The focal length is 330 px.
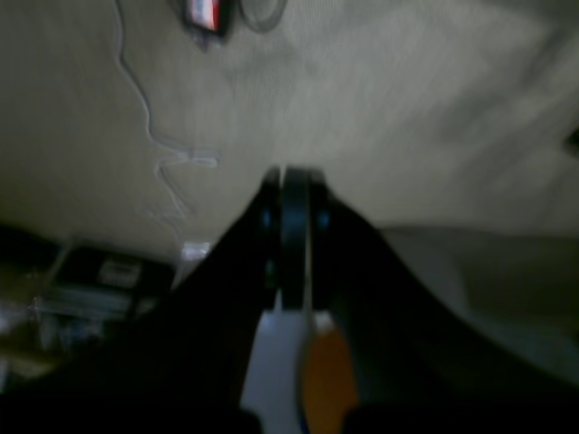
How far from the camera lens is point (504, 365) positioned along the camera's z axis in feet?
0.166

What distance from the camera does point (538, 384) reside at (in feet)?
0.154

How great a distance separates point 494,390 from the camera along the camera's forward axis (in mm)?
46

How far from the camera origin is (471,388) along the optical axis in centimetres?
4.6

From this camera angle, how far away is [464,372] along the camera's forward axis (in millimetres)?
49

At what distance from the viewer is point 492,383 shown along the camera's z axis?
0.155 ft
